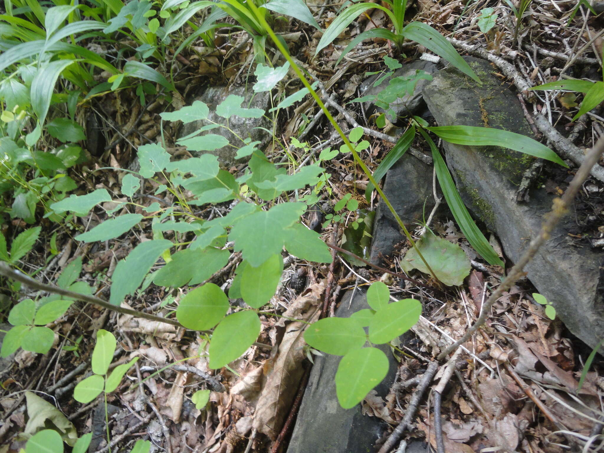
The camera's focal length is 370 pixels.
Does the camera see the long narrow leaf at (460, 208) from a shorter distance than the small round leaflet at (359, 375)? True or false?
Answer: false
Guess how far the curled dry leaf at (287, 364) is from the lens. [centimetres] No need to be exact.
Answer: approximately 35 centimetres
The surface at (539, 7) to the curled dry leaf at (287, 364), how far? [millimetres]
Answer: approximately 469 millimetres
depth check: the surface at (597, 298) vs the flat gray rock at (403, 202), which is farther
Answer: the flat gray rock at (403, 202)
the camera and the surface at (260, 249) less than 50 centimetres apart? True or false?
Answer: true
